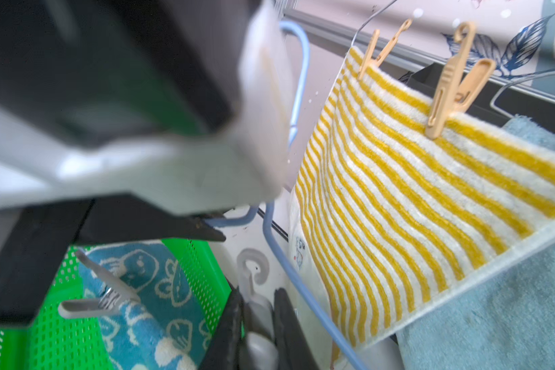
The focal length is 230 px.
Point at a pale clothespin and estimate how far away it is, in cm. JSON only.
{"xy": [455, 95], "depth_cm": 16.8}
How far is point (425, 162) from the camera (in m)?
0.19
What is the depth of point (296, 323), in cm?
7.3
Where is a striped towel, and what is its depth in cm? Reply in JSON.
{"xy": [414, 213], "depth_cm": 19.5}
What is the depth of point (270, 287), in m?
0.43
